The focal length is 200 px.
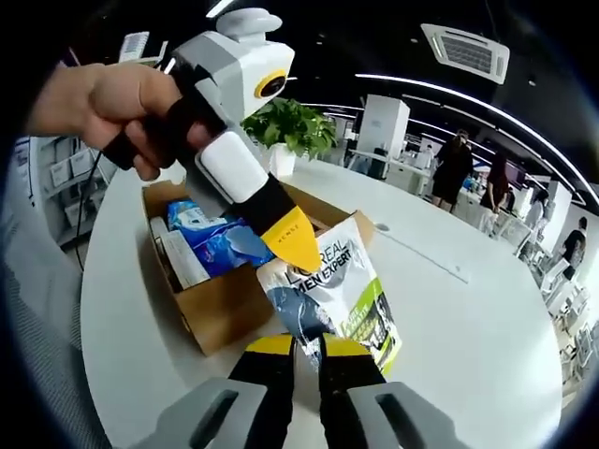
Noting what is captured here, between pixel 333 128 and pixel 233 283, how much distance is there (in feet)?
2.40

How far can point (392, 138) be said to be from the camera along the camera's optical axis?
14.843 feet

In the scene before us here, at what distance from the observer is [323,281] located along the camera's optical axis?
0.13 metres

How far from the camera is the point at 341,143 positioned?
18.131 feet

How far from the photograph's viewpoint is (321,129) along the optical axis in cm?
62.4

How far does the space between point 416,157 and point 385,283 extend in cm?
574.8

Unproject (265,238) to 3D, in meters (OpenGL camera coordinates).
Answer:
(-0.021, 0.001, -0.097)

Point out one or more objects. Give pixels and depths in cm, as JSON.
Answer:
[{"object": "plant", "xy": [290, 126], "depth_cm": 58.5}]

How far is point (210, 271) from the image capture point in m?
0.19

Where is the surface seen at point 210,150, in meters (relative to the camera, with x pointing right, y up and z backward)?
(-0.040, 0.038, -0.069)

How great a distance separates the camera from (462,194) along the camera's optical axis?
82.65 inches

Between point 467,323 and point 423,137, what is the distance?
22.876 feet

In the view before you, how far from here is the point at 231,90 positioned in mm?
87

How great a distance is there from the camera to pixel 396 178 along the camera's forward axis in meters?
2.87

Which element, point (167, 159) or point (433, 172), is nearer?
point (167, 159)

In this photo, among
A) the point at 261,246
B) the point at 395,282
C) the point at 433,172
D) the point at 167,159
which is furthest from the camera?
the point at 433,172

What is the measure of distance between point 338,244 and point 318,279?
32mm

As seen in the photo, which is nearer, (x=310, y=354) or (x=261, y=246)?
(x=310, y=354)
